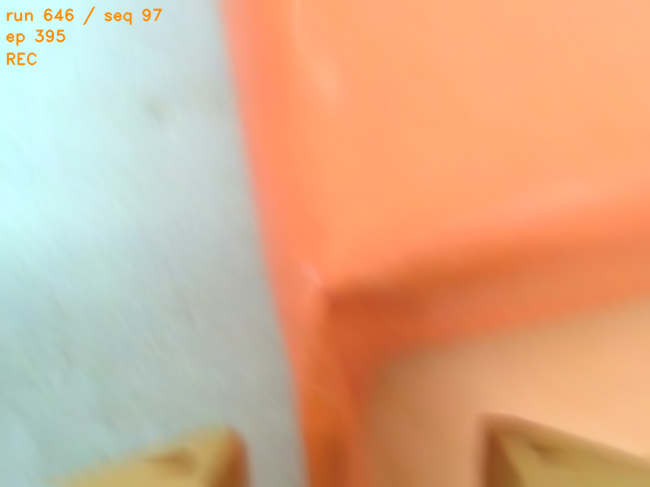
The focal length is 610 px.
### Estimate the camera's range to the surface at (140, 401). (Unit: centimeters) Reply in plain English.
As far as I can tell, the surface at (140, 401) is 12.7 cm from the camera.

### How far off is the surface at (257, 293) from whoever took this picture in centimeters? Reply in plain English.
In camera coordinates, the surface at (257, 293) has a depth of 13.4 cm.

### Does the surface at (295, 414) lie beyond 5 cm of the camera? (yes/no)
Yes

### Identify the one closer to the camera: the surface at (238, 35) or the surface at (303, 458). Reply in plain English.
In the depth comparison of the surface at (238, 35) and the surface at (303, 458), the closer one is the surface at (303, 458).

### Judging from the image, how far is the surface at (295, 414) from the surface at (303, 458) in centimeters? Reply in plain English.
Between the surface at (295, 414) and the surface at (303, 458), the distance is 0.9 cm.

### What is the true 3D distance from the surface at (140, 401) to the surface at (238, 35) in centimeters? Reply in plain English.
The distance separating the surface at (140, 401) and the surface at (238, 35) is roughly 8.9 cm.

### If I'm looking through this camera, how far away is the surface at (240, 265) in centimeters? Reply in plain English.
From the lens, the surface at (240, 265) is about 13.6 cm away.

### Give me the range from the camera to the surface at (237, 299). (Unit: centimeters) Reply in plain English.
The camera sees the surface at (237, 299) at a depth of 13.3 cm.

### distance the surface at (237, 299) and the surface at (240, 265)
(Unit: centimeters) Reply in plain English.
distance from the surface at (237, 299) to the surface at (240, 265) is roughly 0.8 cm

